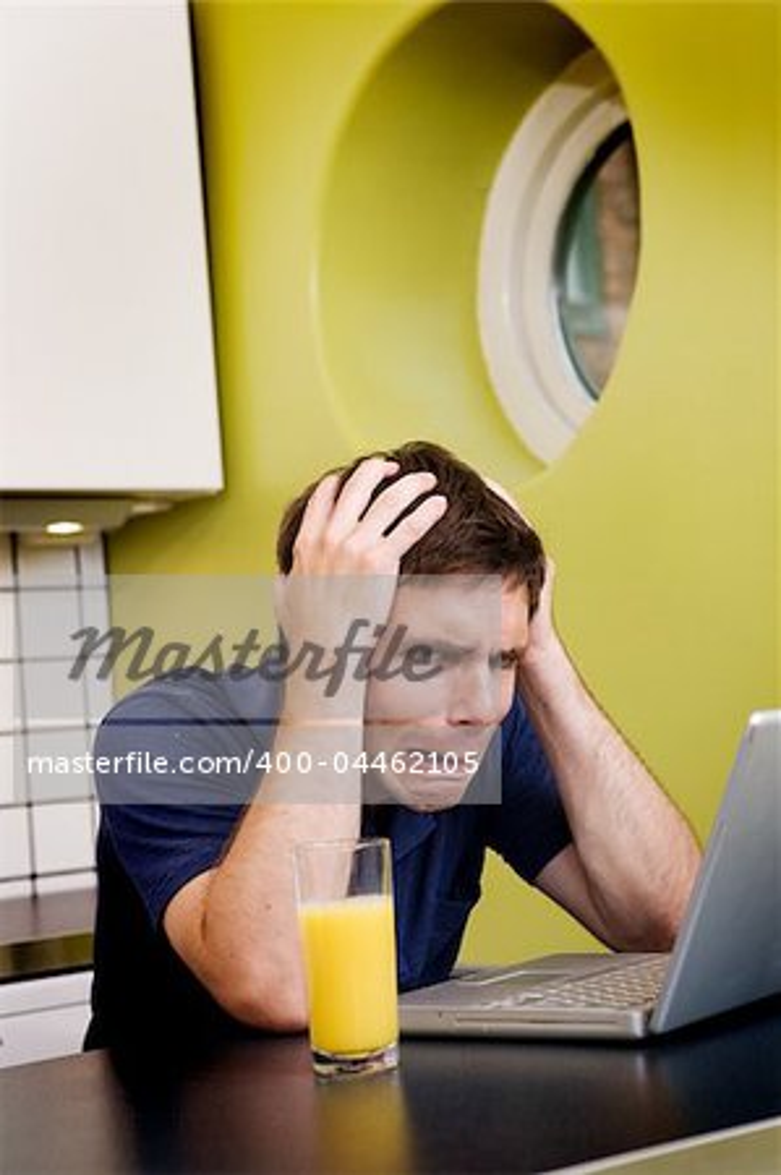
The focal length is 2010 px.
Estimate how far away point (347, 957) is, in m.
1.34
